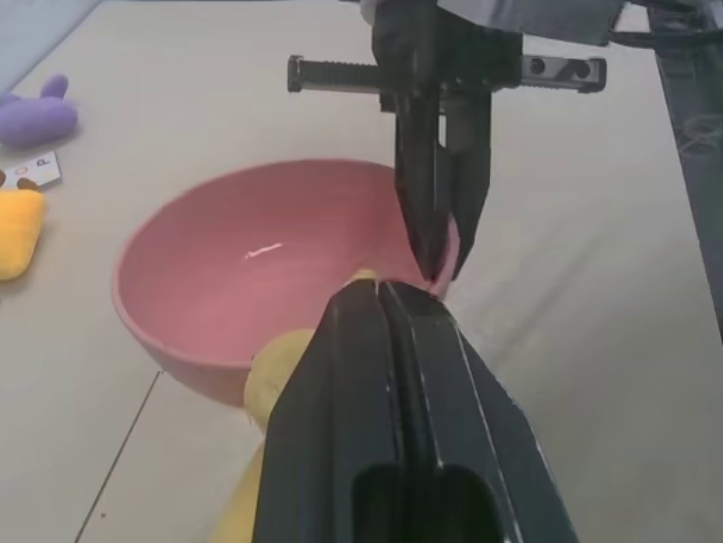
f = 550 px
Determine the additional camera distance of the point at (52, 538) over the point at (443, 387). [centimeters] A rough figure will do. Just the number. 23
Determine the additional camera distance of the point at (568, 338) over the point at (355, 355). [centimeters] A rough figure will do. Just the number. 29
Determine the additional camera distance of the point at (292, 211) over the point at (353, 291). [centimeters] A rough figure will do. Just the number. 17
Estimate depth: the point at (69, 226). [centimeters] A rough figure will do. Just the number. 47
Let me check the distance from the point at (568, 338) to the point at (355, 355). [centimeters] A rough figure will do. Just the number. 32
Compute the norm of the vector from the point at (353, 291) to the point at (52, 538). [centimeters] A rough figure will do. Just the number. 30
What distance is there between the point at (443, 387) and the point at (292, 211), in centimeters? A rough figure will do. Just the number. 20
